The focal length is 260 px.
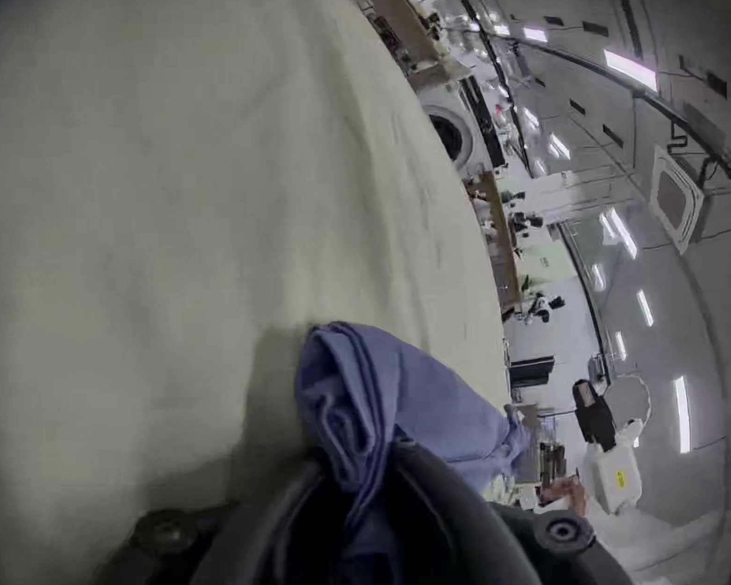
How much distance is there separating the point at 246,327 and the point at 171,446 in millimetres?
47

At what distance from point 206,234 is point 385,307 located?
0.403 ft

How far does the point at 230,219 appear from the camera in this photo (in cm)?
8.8

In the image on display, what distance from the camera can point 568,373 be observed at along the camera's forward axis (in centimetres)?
458.5

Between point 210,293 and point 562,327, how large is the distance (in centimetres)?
655.4

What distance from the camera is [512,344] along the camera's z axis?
4760 millimetres

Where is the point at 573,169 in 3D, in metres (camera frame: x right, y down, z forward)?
(5.854, -3.554, 5.510)

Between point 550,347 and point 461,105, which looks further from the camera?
point 550,347

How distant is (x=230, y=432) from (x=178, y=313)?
0.04m

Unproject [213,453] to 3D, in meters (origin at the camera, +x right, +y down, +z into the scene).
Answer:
(-0.047, 0.049, 0.062)

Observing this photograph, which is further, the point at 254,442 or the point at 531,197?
the point at 531,197

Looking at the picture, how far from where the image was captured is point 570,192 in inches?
204.21

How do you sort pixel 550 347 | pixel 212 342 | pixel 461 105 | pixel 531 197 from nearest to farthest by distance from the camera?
1. pixel 212 342
2. pixel 461 105
3. pixel 550 347
4. pixel 531 197

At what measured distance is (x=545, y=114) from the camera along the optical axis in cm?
568.5

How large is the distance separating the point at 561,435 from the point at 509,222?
184.33 inches

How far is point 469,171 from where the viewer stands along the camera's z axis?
1.41m

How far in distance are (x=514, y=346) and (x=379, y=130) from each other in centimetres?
554.2

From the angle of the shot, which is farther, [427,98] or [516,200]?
[516,200]

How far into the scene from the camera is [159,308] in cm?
6.0

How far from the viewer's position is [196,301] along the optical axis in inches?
2.81

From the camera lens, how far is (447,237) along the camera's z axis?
41.8cm

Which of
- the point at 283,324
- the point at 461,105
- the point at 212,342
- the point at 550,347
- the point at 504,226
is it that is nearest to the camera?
the point at 212,342

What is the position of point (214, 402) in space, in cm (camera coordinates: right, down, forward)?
(-4.7, 3.3, 6.8)
